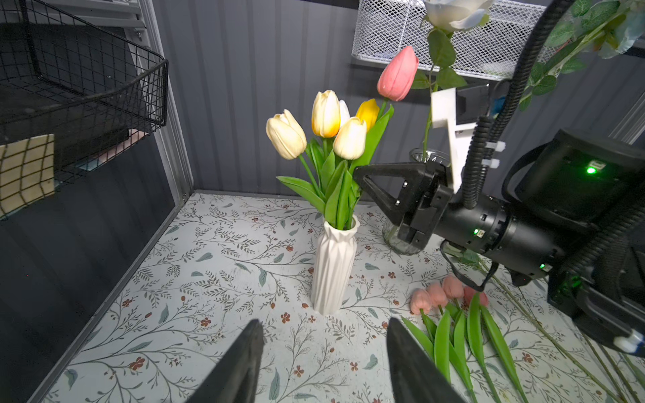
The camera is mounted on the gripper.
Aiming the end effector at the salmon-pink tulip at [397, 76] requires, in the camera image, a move up.
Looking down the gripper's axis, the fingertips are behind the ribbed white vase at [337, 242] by 19 cm.
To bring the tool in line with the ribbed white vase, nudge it right.
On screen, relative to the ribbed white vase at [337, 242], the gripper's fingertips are lower.
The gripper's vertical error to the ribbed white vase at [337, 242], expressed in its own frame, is 10 cm down.
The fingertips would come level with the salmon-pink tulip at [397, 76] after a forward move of 19 cm.
